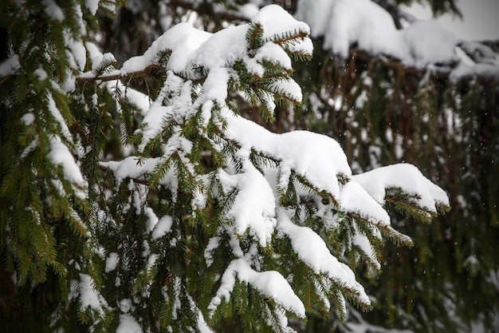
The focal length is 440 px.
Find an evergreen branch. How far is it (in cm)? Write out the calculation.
Position in the image: (123, 76)
Edges: (76, 81), (164, 69)
Size in the image = sqrt((164 - 76)^2 + (81 - 69)^2) = 89 px
True size ≈ 14.7 cm
Distance from the camera = focal length * true size / size in the image = 440 * 14.7 / 89 = 72.7 cm
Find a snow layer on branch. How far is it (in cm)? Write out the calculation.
Position in the image: (294, 152)
Edges: (227, 125), (350, 173)
Size in the image = sqrt((350 - 227)^2 + (173 - 125)^2) = 132 px
True size ≈ 21.1 cm
Distance from the camera = focal length * true size / size in the image = 440 * 21.1 / 132 = 70.3 cm
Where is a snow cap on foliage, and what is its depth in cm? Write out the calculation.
Position in the image: (402, 182)
Edges: (352, 176), (448, 197)
Size in the image = sqrt((448 - 352)^2 + (197 - 176)^2) = 98 px
True size ≈ 17.0 cm
Distance from the camera = focal length * true size / size in the image = 440 * 17.0 / 98 = 76.3 cm
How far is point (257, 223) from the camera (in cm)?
63.9
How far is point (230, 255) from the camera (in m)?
0.706
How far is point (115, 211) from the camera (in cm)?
80.8
